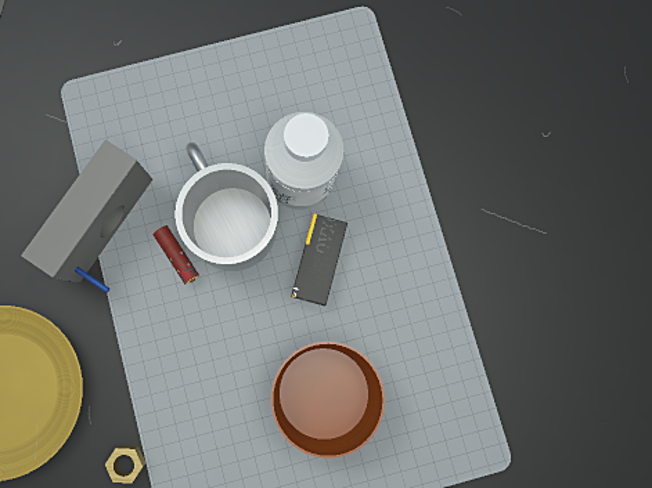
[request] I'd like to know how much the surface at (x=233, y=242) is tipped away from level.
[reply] around 0°
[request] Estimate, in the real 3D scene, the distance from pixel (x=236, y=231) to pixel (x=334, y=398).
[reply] around 0.16 metres
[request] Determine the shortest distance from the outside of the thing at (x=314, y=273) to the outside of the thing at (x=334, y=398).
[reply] around 0.03 metres
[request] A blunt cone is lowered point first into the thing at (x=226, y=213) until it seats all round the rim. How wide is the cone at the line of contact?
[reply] around 0.07 metres
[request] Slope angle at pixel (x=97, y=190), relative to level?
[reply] around 0°
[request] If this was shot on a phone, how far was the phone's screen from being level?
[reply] around 9°
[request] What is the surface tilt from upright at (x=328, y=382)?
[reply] around 90°
